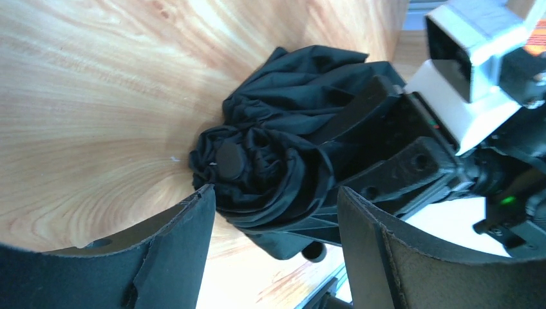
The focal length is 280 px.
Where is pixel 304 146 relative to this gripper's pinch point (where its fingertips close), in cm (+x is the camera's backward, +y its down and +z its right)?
(-0.4, -2.3, 1.6)

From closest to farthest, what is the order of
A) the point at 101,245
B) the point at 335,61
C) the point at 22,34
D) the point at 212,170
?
the point at 101,245 < the point at 22,34 < the point at 212,170 < the point at 335,61

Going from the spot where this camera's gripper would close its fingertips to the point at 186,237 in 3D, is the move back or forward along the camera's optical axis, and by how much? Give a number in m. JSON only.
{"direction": "back", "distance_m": 0.049}

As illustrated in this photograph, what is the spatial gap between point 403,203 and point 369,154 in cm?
4.2

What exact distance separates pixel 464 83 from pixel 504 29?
0.104 ft

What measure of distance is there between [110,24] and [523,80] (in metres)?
0.179

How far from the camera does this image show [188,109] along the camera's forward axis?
159 mm

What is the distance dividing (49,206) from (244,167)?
3.28 inches

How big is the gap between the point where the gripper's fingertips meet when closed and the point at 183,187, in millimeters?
58

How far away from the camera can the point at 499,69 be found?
0.411 feet

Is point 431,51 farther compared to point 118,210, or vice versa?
point 431,51

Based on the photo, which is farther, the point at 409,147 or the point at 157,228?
the point at 409,147

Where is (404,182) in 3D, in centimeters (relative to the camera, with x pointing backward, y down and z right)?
(-14.9, 1.4, 6.8)

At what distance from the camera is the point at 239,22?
18.1 centimetres

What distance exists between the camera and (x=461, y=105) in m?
0.151

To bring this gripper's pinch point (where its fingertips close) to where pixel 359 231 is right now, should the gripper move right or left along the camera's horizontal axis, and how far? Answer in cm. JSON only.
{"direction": "right", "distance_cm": 3.3}

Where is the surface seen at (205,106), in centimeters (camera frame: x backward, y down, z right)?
(-17.0, -3.1, -4.4)

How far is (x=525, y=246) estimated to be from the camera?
0.672 ft

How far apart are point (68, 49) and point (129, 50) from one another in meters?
0.024

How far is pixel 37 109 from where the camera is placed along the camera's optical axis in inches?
3.85

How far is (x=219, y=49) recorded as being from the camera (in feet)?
0.558

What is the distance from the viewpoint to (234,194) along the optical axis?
0.489 ft

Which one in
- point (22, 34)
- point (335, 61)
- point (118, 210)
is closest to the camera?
point (22, 34)

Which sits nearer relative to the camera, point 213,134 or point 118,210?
point 118,210

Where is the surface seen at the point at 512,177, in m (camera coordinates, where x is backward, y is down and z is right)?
(-0.214, 0.016, 0.182)

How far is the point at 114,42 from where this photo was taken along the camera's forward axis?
0.116m

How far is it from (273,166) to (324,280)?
0.463 meters
